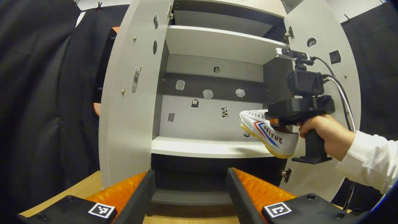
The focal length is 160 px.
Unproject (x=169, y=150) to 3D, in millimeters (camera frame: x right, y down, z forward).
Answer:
(-85, 128, 430)

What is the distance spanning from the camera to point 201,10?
1.734 ft

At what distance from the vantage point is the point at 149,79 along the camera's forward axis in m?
0.350

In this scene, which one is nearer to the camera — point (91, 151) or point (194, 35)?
point (194, 35)

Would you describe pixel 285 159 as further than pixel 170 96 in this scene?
No

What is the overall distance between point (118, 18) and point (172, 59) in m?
0.560

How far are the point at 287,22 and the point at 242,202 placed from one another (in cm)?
66.0

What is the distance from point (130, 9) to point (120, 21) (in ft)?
2.762

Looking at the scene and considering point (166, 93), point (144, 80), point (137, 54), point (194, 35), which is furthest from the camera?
point (166, 93)

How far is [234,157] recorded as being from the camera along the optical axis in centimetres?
42.3

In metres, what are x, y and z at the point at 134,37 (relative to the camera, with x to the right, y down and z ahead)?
(-0.101, -0.132, 0.201)

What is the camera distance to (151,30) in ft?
0.931

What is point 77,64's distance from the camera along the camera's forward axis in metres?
0.691

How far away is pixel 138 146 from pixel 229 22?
688 mm

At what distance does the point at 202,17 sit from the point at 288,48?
0.413 m

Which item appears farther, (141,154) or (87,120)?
(87,120)

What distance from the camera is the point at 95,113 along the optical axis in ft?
2.521

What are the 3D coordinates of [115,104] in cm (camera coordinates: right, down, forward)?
(-10.9, -1.1, 17.9)

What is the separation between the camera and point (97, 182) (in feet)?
2.129

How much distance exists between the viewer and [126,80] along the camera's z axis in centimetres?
21.0

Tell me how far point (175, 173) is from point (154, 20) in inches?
25.82

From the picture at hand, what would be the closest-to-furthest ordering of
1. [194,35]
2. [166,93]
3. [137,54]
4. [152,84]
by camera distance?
[137,54] < [152,84] < [194,35] < [166,93]

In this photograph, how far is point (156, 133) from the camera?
2.066 feet
